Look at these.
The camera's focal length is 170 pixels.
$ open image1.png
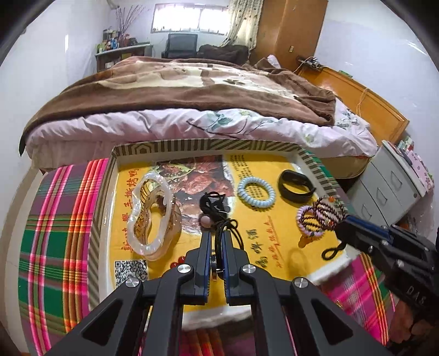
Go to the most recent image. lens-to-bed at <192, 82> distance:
705 millimeters
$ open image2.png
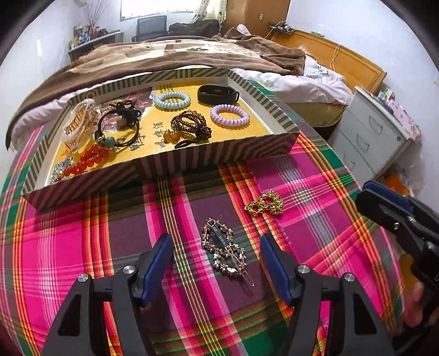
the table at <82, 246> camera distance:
106 millimeters
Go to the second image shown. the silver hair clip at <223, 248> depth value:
124 millimeters
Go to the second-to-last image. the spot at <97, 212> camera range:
147 millimeters
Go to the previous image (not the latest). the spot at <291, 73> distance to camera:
1253 millimeters
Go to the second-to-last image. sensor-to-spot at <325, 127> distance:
655 millimeters
